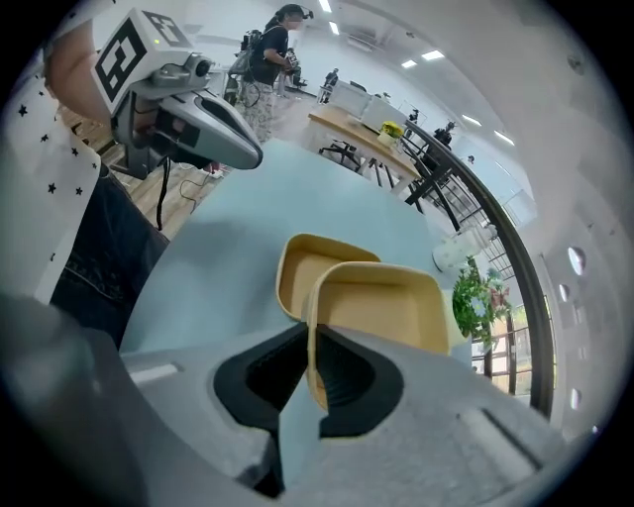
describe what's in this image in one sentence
A fisheye wrist view of a gripper pinching the wall of a pale yellow open container next to a similar one on a light blue-green table, with a person holding another gripper device at left and an office-like room behind.

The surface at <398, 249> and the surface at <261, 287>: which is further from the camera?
the surface at <398, 249>

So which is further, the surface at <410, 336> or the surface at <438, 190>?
the surface at <438, 190>

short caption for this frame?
Gripper grasping a pale yellow container

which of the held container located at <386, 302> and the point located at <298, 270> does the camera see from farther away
the point located at <298, 270>

